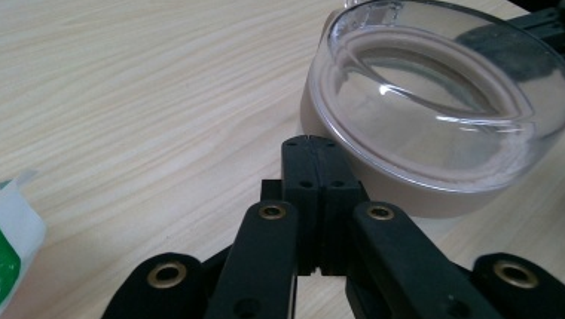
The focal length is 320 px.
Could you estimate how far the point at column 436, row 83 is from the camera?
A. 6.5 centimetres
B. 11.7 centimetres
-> B
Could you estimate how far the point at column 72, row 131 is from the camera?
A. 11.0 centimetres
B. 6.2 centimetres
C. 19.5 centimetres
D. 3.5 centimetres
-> C
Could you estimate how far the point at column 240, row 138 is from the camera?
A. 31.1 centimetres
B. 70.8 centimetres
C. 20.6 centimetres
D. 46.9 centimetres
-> C
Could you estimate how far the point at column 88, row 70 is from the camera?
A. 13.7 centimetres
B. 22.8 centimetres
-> B
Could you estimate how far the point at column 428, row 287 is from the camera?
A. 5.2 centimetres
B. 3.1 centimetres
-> A
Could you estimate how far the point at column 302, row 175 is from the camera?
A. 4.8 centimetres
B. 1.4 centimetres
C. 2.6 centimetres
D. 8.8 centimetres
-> D
